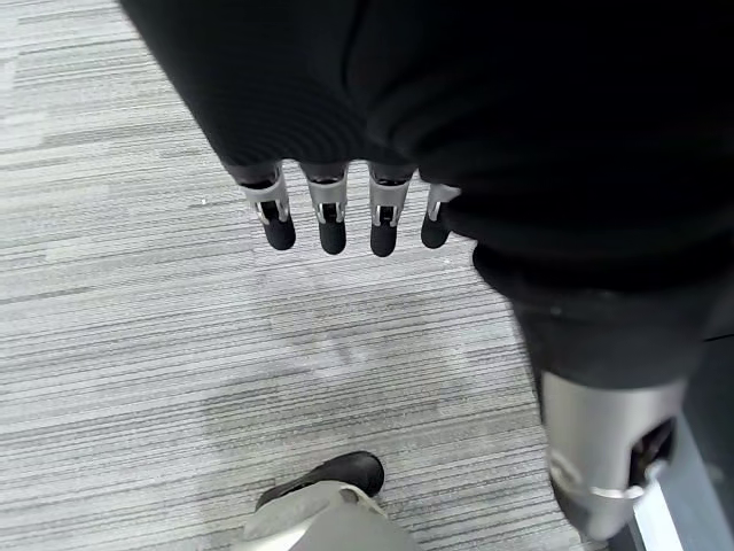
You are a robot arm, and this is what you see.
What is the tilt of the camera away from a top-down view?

23 degrees

